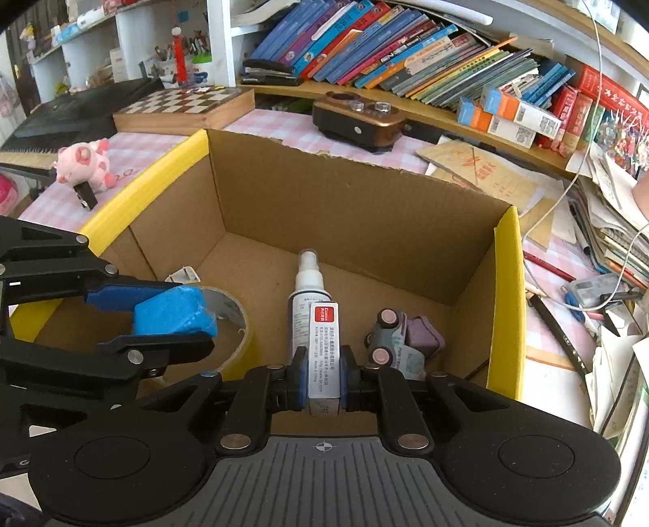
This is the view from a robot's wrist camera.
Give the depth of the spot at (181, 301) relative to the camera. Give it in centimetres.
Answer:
approximately 13.9cm
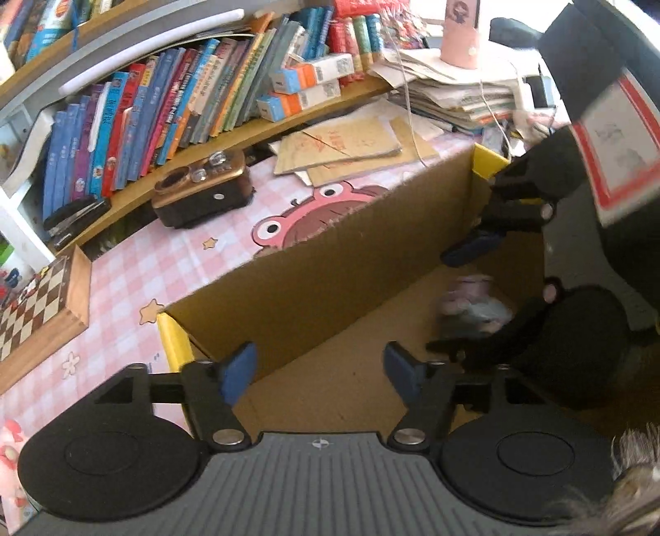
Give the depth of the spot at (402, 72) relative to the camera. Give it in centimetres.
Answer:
approximately 43.1cm
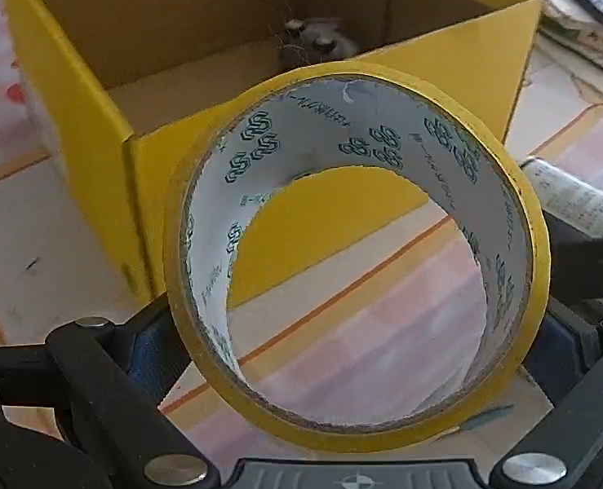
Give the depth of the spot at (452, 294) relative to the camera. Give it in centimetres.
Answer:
approximately 31.0cm
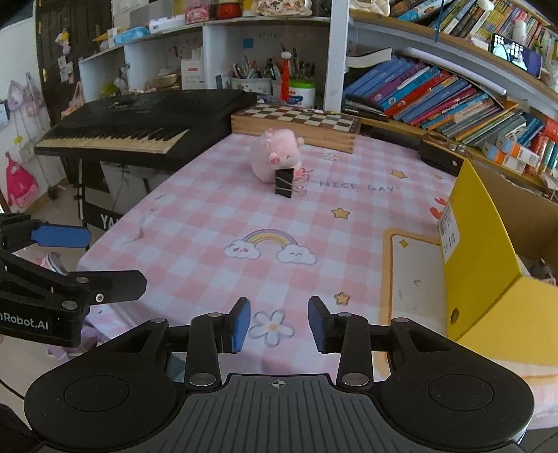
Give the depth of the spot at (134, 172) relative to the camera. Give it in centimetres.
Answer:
approximately 105.2cm
